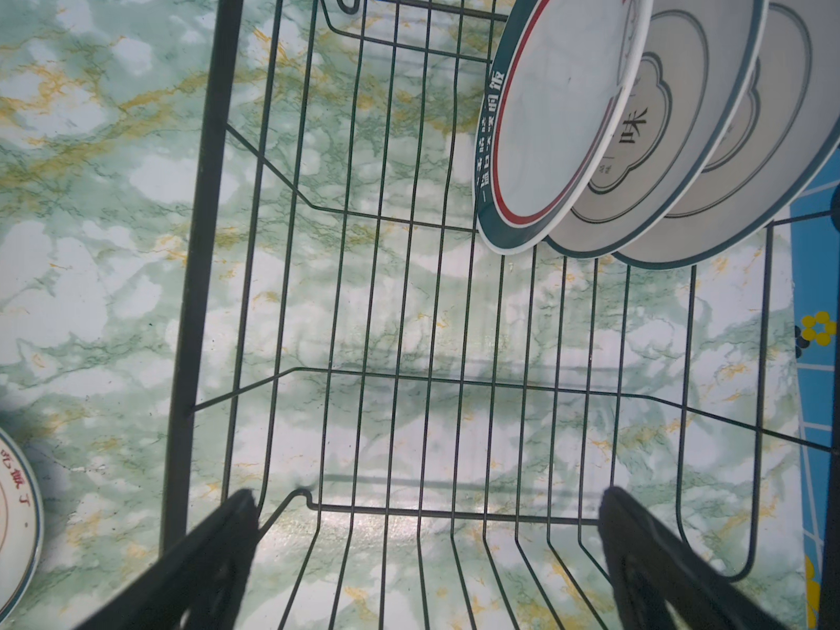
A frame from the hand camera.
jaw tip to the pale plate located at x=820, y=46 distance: 26.6cm
